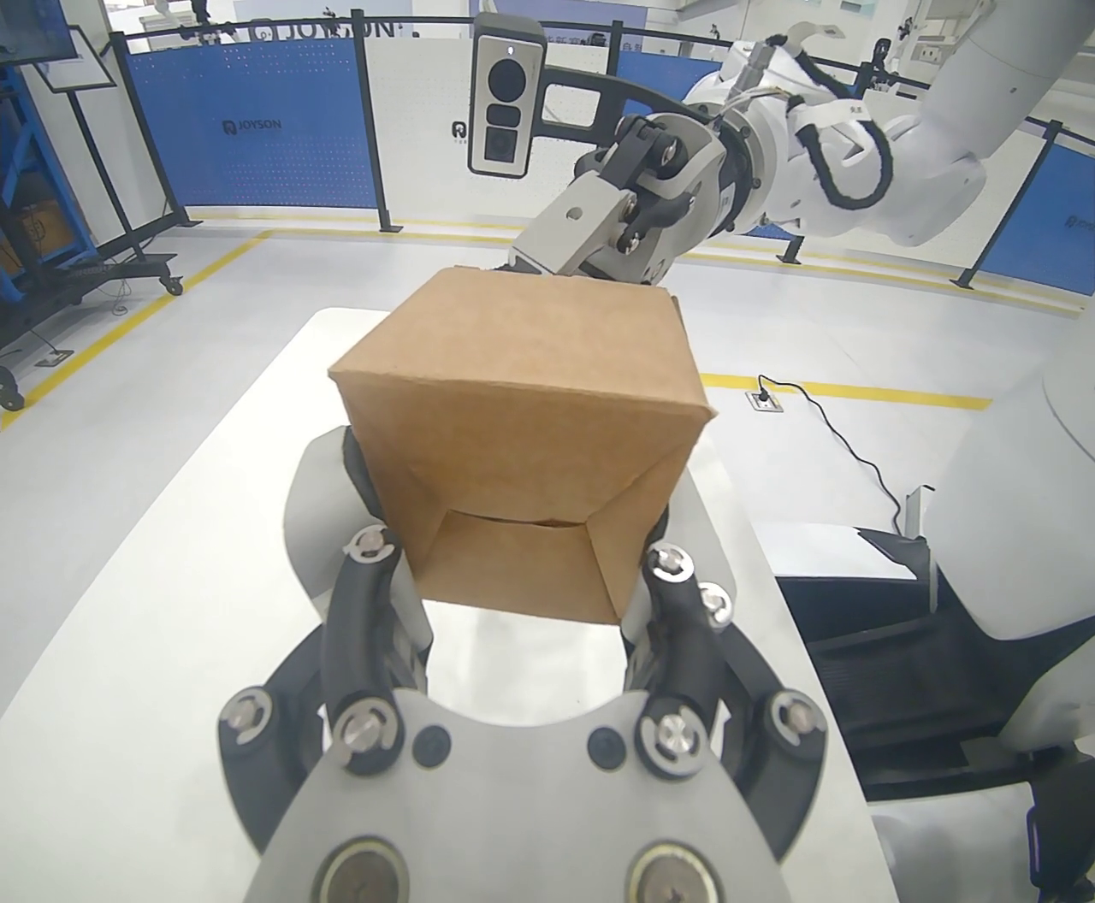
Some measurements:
> Let's figure out how wide the carton is.
[a] 0.07 m
[b] 0.04 m
a
> Is the blue fence panel near (250, 127)'s width under 0.4 m?
[a] No
[b] Yes
a
> Which is closer to the camera if you compare the carton and the white panel near (419, 171)?
[a] the white panel
[b] the carton
b
